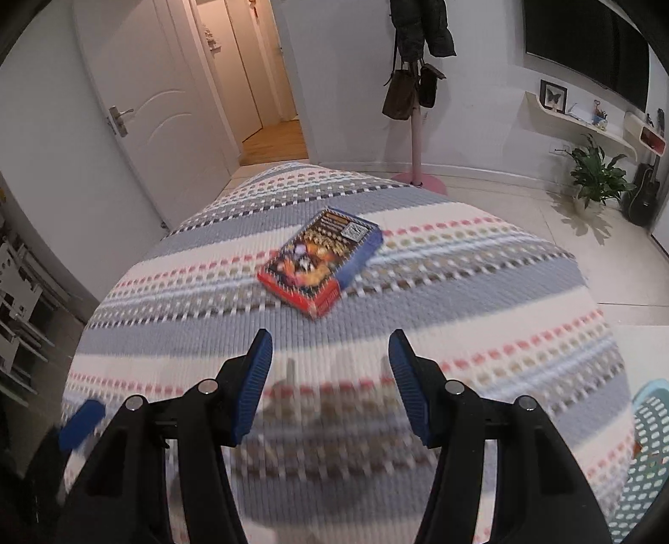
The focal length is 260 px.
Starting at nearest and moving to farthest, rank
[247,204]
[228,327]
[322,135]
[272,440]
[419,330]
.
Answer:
[272,440] → [419,330] → [228,327] → [247,204] → [322,135]

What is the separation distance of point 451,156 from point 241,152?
1.857 metres

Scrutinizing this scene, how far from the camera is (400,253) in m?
0.215

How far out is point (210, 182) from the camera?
1811 mm

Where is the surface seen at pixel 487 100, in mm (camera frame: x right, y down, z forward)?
(865, -971, 1059)

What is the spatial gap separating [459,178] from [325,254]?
165.5 centimetres

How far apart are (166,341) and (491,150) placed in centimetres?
177.6

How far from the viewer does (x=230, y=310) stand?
204 mm

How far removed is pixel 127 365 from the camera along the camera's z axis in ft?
0.593

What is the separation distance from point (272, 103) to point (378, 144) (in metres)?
1.995

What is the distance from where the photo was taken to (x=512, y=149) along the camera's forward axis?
48.41 inches

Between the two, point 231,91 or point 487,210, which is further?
point 231,91

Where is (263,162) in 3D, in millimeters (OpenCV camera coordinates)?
(-622, -961, 2108)

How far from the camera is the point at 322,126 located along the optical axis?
1.498 metres

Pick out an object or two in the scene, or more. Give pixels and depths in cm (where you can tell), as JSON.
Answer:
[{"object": "striped woven cloth", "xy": [418, 320], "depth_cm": 17.7}, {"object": "white door", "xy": [133, 120], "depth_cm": 97.3}, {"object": "flat colourful box", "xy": [321, 262], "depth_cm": 18.9}, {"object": "guitar", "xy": [644, 192]}, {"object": "teal perforated basket", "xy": [650, 444]}, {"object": "potted plant", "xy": [597, 175]}]

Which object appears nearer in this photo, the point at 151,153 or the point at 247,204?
the point at 247,204

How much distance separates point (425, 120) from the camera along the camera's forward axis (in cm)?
129.5

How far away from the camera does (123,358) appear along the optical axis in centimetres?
18.6
